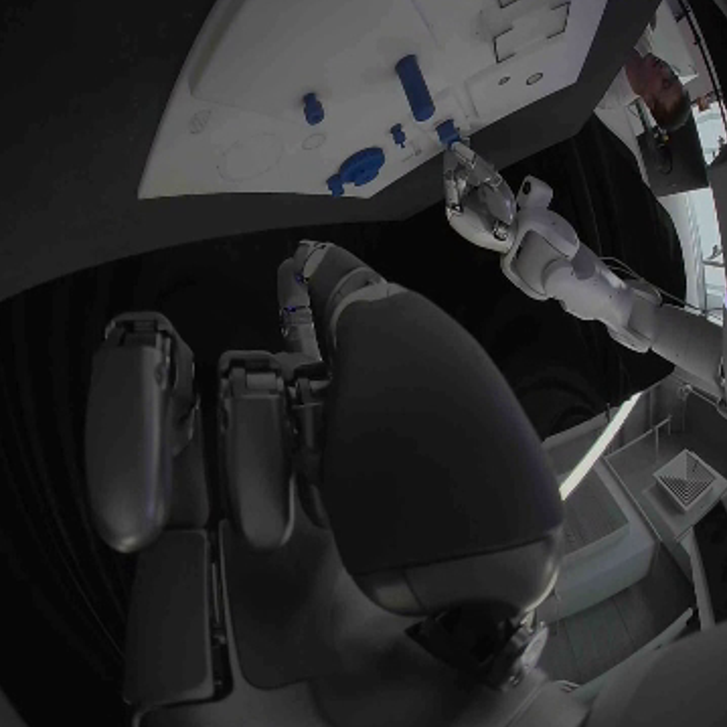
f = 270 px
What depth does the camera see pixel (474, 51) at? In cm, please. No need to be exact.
16 cm
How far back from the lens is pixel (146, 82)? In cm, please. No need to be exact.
8 cm
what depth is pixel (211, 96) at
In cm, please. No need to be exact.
10 cm
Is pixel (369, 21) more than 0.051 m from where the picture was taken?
Yep
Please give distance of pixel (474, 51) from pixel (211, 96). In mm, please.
215 mm
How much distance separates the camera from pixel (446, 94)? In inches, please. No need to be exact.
8 in
